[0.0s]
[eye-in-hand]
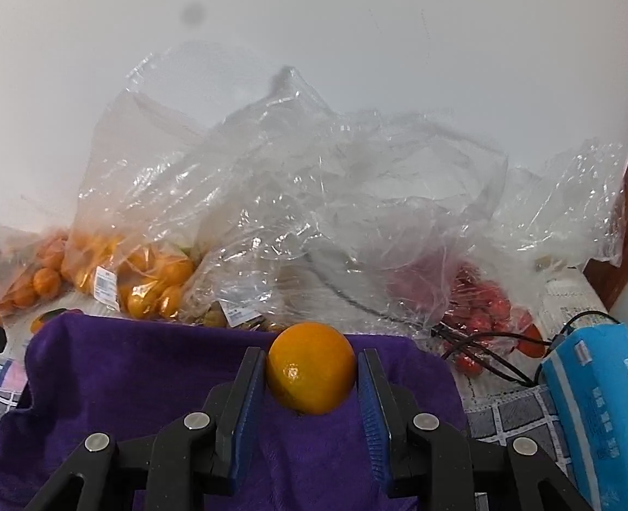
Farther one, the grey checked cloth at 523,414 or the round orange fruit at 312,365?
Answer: grey checked cloth
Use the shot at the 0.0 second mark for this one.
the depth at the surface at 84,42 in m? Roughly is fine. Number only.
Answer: 0.24
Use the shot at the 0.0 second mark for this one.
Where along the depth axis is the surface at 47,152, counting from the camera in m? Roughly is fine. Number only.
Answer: 0.31
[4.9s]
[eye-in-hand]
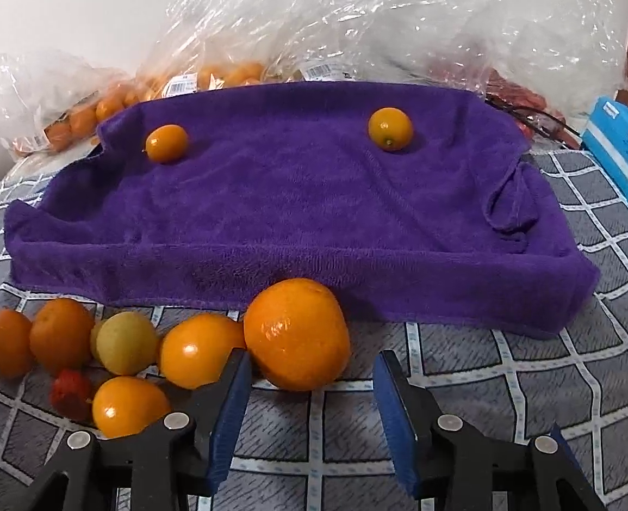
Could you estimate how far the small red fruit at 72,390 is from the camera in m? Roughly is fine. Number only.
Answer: 0.11
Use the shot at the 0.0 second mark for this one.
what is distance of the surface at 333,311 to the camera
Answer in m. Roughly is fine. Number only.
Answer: 0.27
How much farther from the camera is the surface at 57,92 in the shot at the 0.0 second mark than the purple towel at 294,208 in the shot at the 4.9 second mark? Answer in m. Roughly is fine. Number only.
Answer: 0.07
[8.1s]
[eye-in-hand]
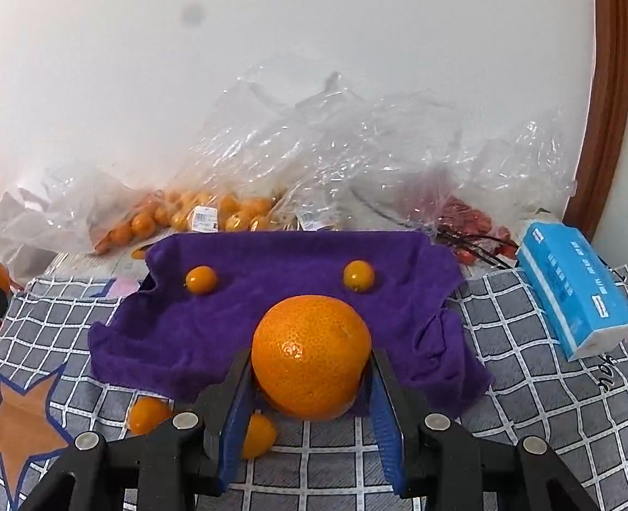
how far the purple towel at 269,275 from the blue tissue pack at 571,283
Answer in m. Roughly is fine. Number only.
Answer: 0.34
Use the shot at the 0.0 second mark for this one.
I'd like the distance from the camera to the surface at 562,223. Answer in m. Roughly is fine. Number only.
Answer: 0.25
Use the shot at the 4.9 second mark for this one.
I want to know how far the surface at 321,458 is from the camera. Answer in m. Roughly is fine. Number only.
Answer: 0.11
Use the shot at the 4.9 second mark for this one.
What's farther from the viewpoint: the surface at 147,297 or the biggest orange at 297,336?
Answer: surface at 147,297
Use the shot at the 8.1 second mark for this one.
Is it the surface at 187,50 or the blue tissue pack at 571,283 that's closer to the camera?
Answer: blue tissue pack at 571,283
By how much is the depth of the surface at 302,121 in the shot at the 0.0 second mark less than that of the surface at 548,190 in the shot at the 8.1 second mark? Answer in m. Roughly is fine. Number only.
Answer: 0.13
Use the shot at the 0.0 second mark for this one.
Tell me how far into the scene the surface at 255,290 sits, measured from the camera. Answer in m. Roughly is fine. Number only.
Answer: 0.26
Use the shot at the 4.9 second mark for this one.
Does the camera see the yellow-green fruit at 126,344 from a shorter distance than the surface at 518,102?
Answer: yes
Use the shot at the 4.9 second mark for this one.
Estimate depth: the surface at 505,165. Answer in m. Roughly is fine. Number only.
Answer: 0.19
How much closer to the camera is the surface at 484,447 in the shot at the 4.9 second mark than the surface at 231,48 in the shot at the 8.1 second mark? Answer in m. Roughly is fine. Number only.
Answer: 0.35
